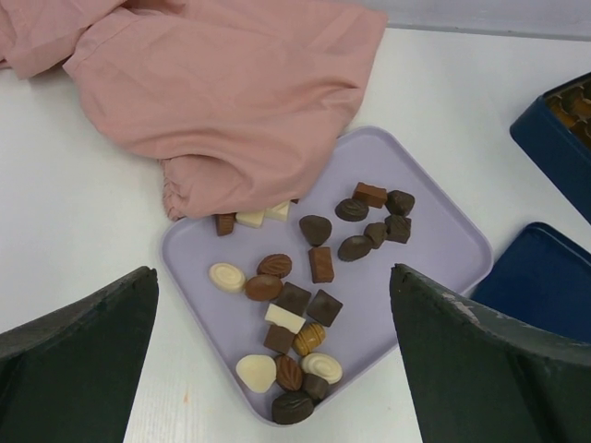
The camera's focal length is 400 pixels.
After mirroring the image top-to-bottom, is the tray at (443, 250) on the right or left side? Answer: Right.
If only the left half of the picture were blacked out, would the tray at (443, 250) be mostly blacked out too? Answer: No.
